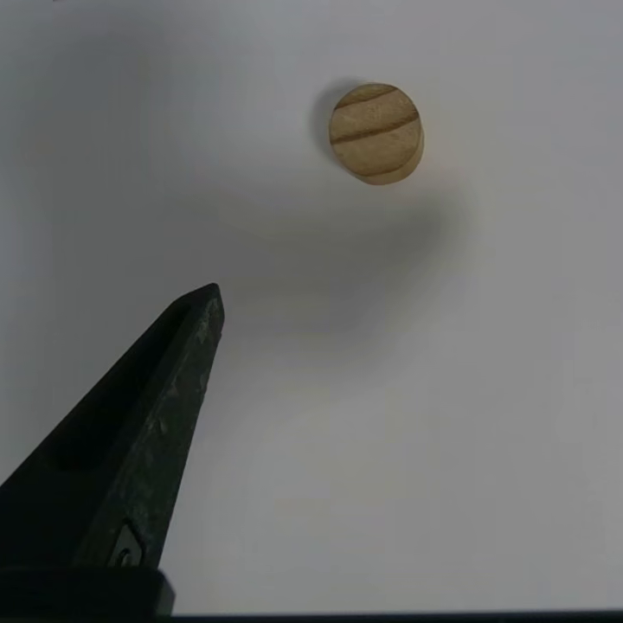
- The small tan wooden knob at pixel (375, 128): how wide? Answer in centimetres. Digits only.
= 3.1
